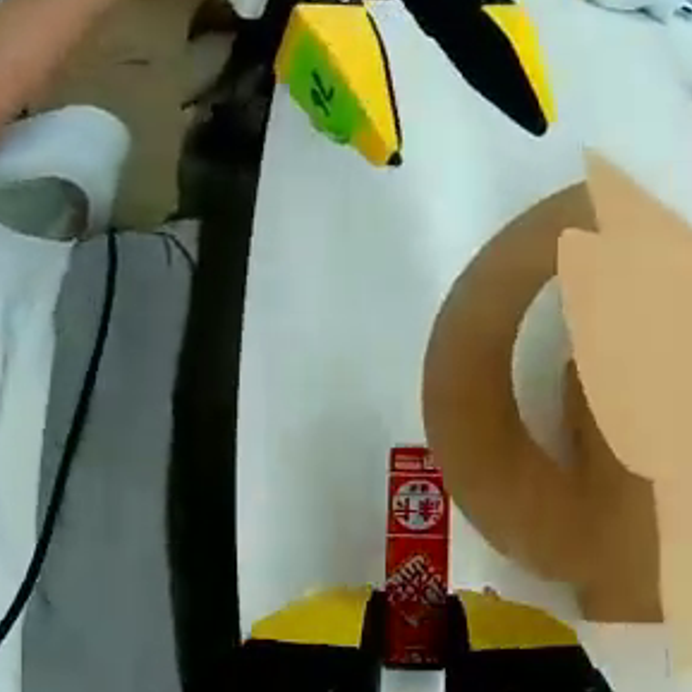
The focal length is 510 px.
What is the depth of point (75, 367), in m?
0.238
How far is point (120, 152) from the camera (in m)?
0.325
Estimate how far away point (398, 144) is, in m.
0.121
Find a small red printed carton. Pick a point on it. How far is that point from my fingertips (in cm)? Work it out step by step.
Where the fingertips would meet: pixel (455, 561), depth: about 12.8 cm
Small red printed carton: pixel (417, 494), depth: about 12.0 cm
Forward = object depth - fingertip depth = 12.0 - 12.8 = -0.8 cm
Right of the fingertips: about -1.0 cm
Down from the fingertips: about -2.1 cm
Total distance = sqrt(forward^2 + right^2 + down^2) = sqrt((-0.8)^2 + (-1.0)^2 + (-2.1)^2) = 2.5 cm
